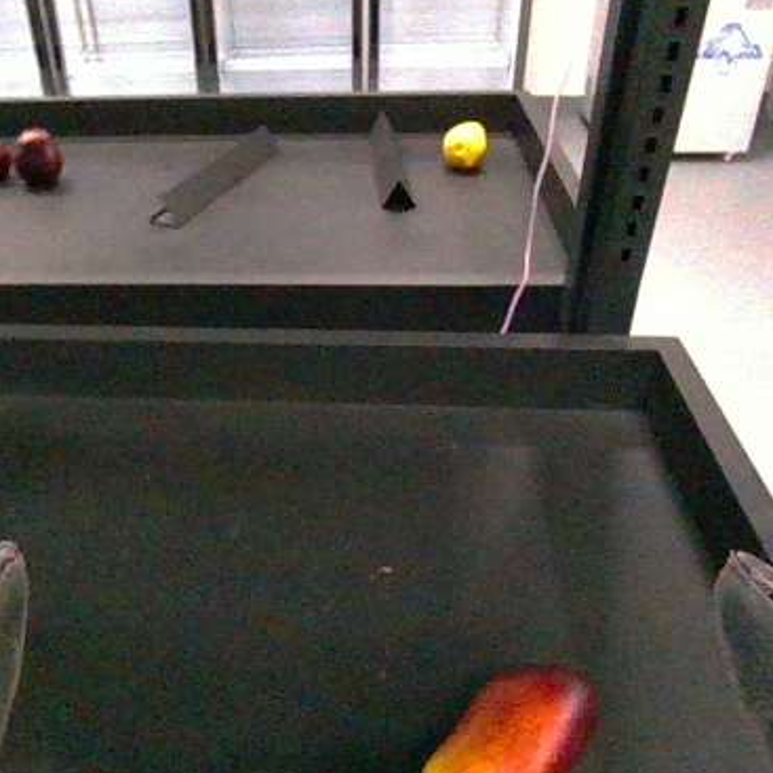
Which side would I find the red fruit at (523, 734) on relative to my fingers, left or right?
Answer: Easy: right.
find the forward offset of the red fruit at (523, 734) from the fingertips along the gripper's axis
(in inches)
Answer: Something like 9.1 in.
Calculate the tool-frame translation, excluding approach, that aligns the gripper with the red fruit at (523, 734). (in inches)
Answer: You'd move 4.5 in to the right and 12.9 in down.
